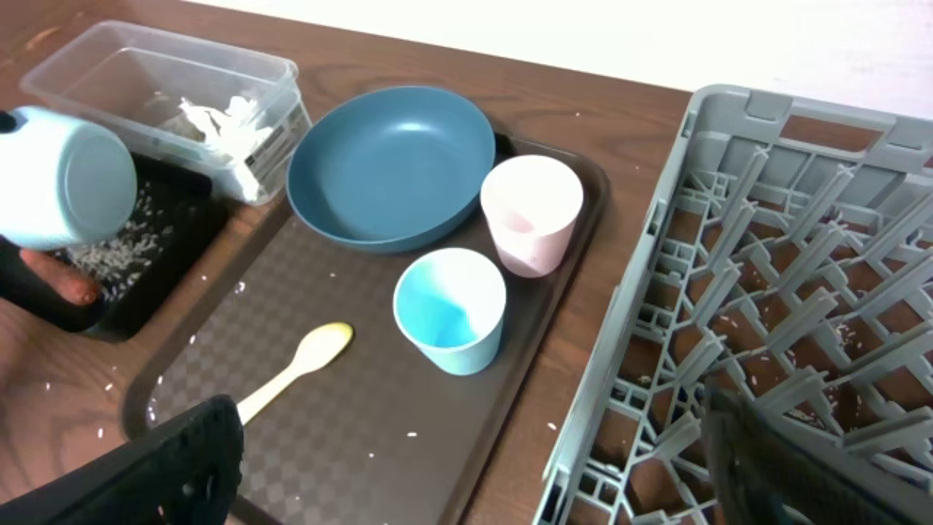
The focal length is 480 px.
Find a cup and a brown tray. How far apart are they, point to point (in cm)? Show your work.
Cup: at (448, 304), depth: about 36.7 cm
Brown tray: at (338, 468), depth: about 34.7 cm
Difference in the image plane: about 14.4 cm
Depth difference = 36.7 - 34.7 = 2.0 cm
Total distance = sqrt(difference in the image plane^2 + depth difference^2) = sqrt(14.4^2 + 2.0^2) = 14.5 cm
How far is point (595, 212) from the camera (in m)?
0.435
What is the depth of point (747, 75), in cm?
47.0
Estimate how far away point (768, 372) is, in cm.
33.8
